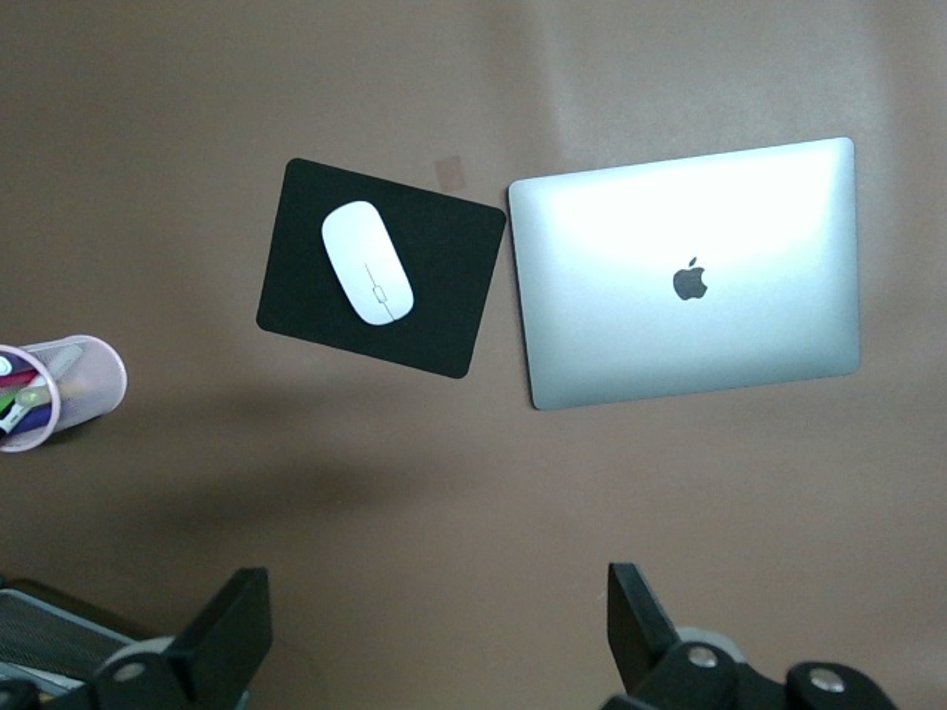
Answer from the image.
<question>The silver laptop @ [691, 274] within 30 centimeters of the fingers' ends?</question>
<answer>no</answer>
